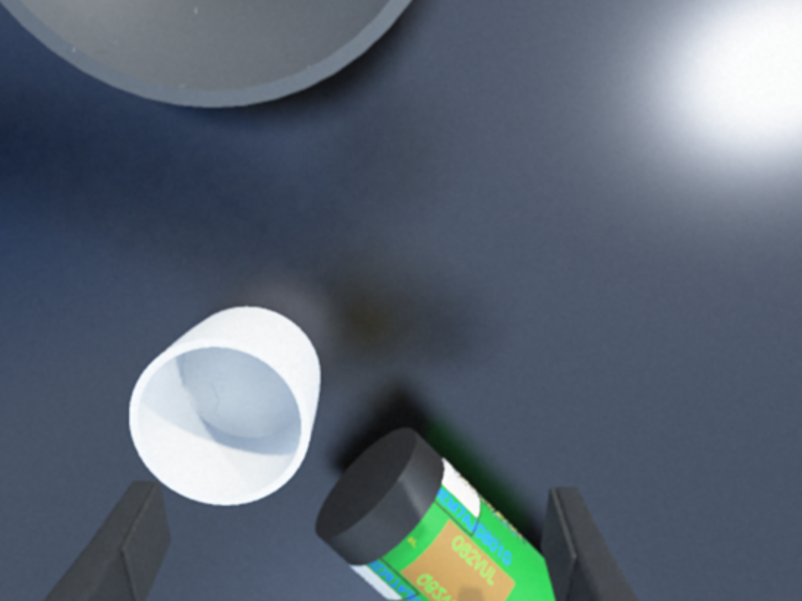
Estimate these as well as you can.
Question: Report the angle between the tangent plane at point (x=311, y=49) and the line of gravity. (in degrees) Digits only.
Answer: 44

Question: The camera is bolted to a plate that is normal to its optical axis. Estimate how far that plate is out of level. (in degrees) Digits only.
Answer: 13

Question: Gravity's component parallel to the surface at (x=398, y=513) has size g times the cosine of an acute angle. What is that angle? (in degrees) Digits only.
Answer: 70

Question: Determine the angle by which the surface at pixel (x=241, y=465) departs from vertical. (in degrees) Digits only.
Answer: 1

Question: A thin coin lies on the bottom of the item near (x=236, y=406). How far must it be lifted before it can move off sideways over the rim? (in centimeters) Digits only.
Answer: 4.3

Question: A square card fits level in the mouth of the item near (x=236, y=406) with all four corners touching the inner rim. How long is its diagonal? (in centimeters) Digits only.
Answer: 5.1

